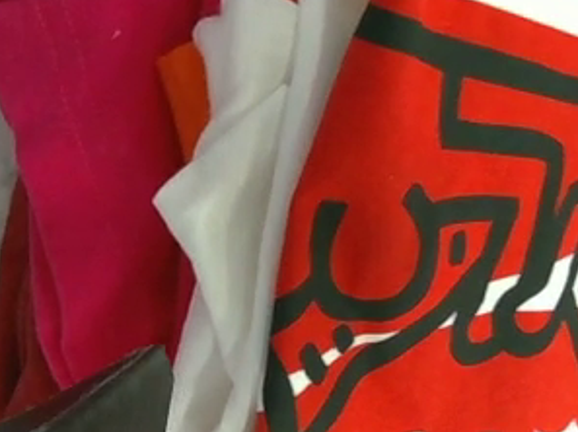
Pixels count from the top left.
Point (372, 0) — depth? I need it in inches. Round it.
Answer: 7 inches
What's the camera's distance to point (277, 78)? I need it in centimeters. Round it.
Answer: 19 centimeters
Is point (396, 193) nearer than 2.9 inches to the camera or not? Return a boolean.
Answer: false
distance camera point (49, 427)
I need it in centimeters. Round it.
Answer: 10 centimeters
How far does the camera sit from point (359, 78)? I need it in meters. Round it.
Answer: 0.17 meters
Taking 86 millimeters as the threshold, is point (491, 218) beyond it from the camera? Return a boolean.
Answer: true
